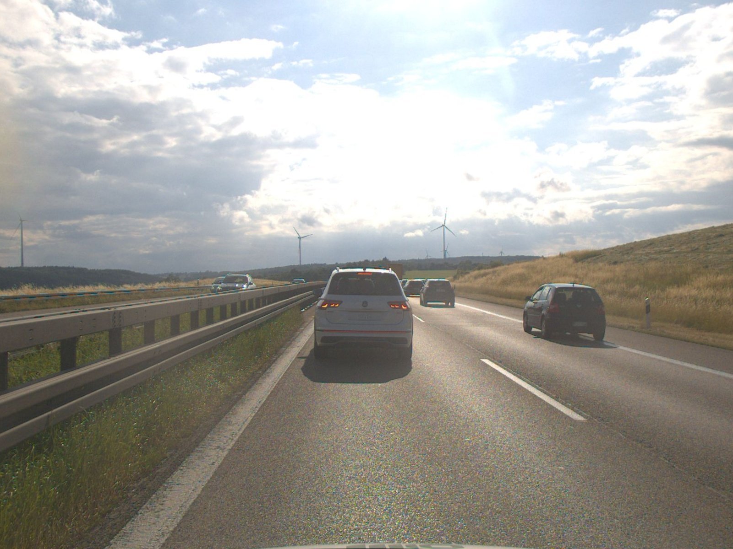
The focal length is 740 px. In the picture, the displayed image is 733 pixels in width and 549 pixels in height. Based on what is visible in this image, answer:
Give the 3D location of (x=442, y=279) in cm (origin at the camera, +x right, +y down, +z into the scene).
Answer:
(417, 26, 4079)

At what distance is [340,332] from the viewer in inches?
502

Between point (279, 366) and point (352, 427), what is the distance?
5280 mm

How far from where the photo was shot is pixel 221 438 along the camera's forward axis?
7.07 m

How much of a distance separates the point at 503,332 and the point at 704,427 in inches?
538

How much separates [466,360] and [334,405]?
530 cm

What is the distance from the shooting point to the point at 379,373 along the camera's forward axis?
11.9 meters

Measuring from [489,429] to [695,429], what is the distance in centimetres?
214

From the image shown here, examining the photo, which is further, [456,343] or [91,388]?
[456,343]

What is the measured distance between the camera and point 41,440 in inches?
200

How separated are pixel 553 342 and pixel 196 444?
13122mm

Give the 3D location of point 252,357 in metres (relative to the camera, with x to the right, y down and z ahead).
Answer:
(-1.87, 1.31, 12.15)

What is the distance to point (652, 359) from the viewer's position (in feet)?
49.7

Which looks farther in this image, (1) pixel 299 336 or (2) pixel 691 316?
(2) pixel 691 316

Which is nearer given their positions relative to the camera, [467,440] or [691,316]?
[467,440]

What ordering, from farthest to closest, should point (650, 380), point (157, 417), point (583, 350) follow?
1. point (583, 350)
2. point (650, 380)
3. point (157, 417)

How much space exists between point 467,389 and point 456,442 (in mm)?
3426

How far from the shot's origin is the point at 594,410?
866cm

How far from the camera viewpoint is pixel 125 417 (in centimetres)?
534

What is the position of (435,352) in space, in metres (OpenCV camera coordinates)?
(1.42, 1.54, 15.16)

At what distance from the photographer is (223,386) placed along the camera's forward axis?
9569 millimetres

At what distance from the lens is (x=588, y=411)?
8576 mm

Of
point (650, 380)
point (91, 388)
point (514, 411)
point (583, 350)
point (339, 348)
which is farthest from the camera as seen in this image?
point (583, 350)
